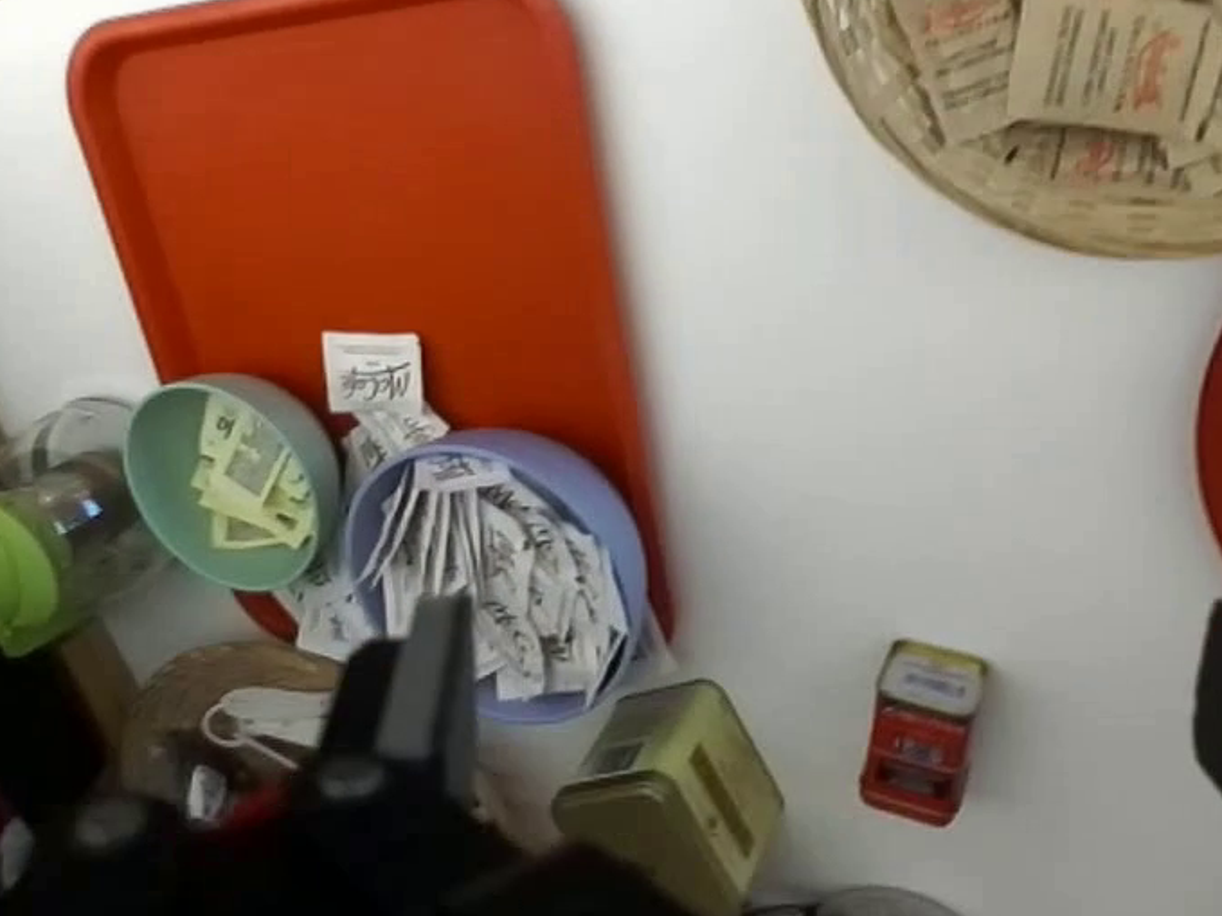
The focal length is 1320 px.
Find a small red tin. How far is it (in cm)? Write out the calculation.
Location: (922, 736)
Endpoints: (902, 818), (940, 647)
Size in the image = sqrt((940 - 902)^2 + (818 - 647)^2) = 175 px
Physical size: about 8.1 cm
Depth = focal length * physical size / size in the image = 1320 * 8.1 / 175 = 61.1 cm
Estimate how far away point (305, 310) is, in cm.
67.5
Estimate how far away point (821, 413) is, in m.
0.583
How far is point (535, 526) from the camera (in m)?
0.580
